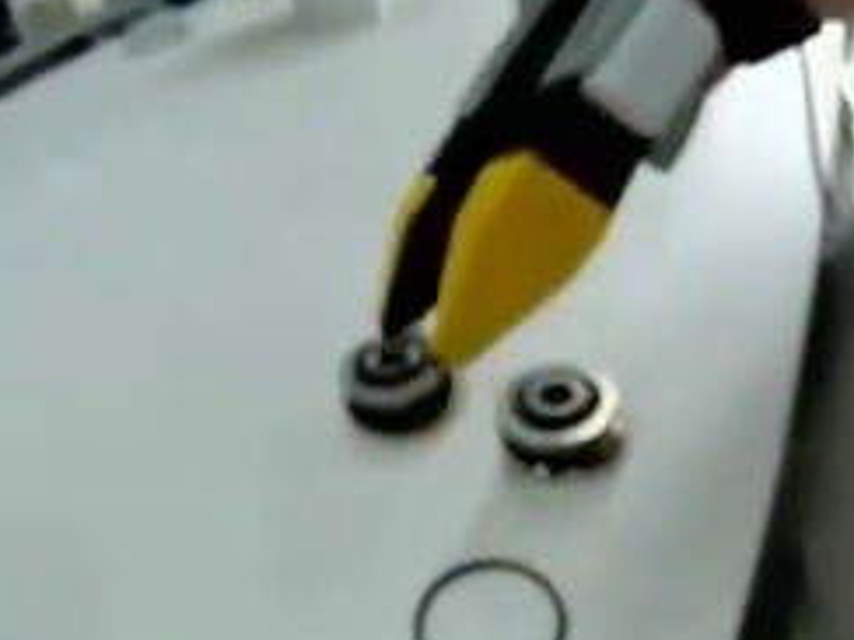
range to the small metal wheel at [558, 410]:
24.5 centimeters.
the small metal wheel at [558, 410]_width:
3.8 centimeters.
